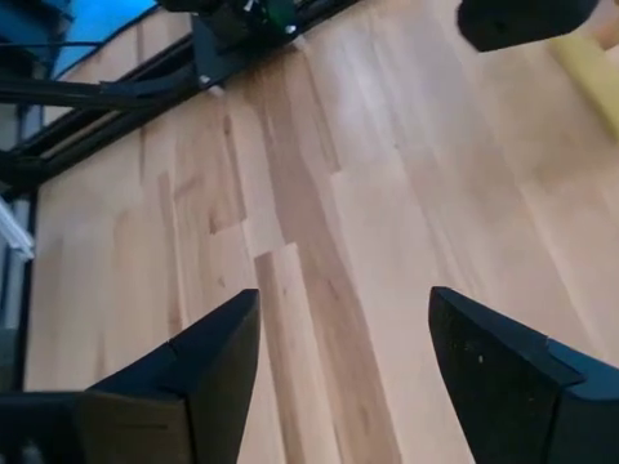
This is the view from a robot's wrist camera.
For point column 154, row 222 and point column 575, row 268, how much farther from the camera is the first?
It's 18.4 cm farther away.
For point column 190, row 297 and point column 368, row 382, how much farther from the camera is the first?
It's 9.5 cm farther away.
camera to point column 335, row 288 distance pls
Point column 335, row 288 sits about 33.5 cm away.
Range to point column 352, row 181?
It's 35.8 cm away.
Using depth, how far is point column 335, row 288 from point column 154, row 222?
22.9 cm or so.
